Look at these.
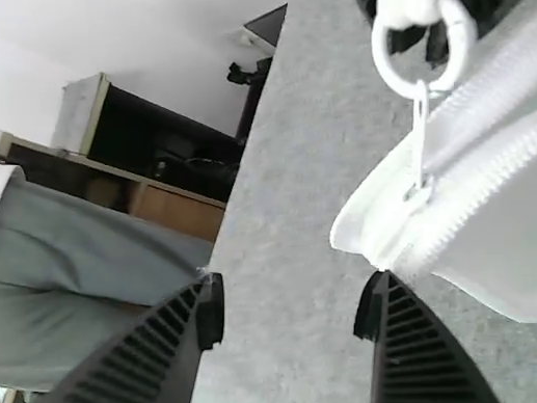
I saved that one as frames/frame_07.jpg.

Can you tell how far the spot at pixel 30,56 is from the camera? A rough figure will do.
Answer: approx. 1.5 m
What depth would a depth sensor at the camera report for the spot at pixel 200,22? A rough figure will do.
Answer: approx. 1.6 m
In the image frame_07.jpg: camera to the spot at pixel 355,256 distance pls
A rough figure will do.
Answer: approx. 0.4 m
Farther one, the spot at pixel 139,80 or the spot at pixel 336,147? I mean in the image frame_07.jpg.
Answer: the spot at pixel 139,80
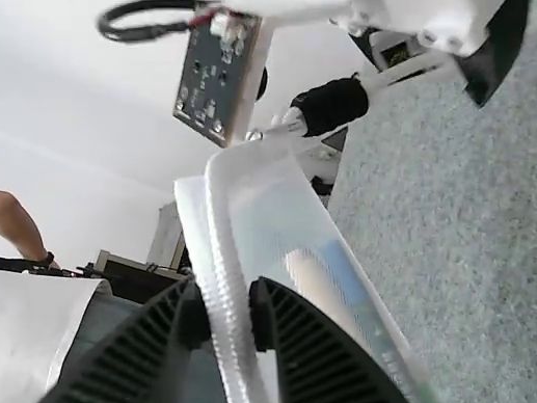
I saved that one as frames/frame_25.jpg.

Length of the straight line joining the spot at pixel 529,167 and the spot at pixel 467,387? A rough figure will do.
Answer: approx. 0.2 m
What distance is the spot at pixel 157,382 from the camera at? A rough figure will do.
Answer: approx. 0.1 m
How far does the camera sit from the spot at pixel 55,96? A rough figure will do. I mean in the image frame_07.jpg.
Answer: approx. 1.6 m
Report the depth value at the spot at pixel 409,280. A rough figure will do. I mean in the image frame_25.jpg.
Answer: approx. 0.5 m
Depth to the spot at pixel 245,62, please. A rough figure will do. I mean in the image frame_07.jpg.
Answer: approx. 1.8 m
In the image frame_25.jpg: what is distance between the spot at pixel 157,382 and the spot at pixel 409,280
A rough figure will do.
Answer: approx. 0.4 m
